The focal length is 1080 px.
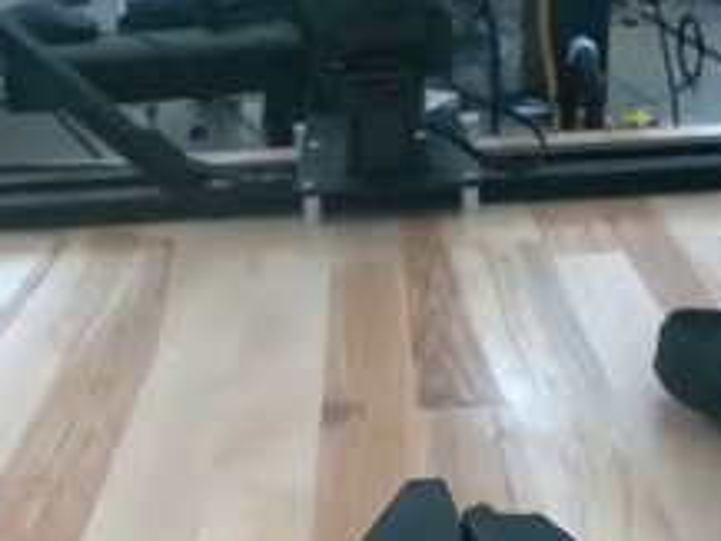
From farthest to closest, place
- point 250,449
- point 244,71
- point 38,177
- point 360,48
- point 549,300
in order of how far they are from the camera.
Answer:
point 244,71, point 38,177, point 360,48, point 549,300, point 250,449

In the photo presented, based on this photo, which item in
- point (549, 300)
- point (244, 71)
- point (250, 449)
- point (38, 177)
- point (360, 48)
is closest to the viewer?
point (250, 449)

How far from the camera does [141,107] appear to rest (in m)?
1.095

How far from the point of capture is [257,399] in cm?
50.4

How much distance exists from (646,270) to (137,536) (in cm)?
34.7

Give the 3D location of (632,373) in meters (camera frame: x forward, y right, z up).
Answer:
(0.507, 0.128, -0.049)

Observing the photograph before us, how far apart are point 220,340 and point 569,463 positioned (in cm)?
21.0

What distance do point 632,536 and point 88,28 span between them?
2.827ft

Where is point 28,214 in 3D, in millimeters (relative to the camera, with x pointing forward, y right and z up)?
(768, -236, 39)

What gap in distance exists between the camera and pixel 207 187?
76.1 cm

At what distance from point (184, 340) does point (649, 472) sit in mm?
257

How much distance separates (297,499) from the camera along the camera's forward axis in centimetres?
42.2

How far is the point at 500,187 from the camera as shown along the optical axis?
0.764m

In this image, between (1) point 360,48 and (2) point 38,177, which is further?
(2) point 38,177

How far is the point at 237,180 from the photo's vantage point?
2.508 feet

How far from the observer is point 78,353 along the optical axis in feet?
1.851

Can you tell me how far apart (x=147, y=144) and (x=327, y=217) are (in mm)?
133

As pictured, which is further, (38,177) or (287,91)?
(287,91)

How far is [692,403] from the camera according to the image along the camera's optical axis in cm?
45.1

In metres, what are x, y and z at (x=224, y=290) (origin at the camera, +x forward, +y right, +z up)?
(0.635, -0.080, -0.012)

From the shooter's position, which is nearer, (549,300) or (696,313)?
(696,313)

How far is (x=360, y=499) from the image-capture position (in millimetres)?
420

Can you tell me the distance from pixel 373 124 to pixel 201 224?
0.137 metres
